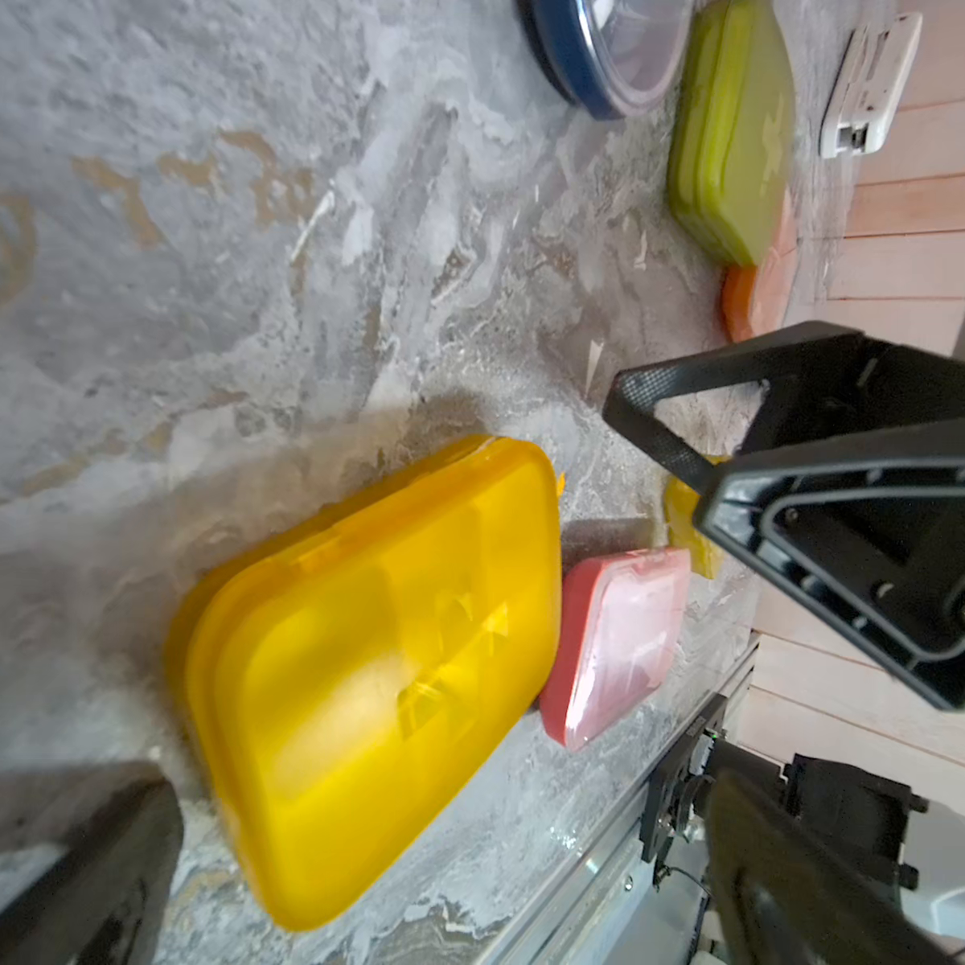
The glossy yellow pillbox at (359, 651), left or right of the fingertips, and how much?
Left 0.6 inches
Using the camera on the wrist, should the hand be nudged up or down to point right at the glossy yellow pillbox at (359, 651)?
Up
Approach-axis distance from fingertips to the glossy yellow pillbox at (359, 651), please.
Approximately 0.5 inches
